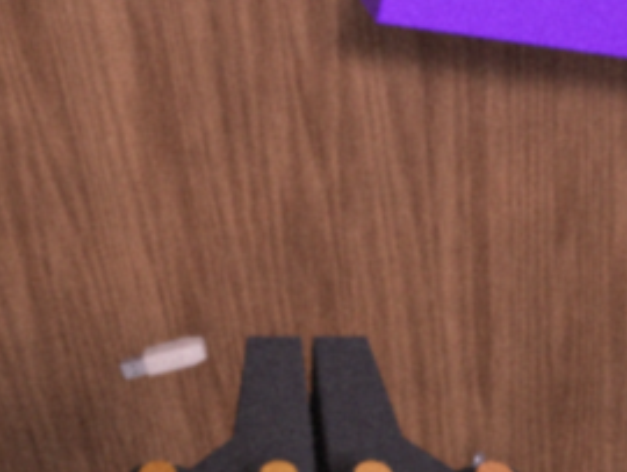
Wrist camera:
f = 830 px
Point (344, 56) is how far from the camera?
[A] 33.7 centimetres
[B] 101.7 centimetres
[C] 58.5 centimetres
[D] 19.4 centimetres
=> A
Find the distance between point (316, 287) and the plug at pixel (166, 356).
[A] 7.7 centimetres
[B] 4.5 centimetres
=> A
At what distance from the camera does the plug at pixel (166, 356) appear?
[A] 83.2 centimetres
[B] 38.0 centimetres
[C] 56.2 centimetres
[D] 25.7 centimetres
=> B
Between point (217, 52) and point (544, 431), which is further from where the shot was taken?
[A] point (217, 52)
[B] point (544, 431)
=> B
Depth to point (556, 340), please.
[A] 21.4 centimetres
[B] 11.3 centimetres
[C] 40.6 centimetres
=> C
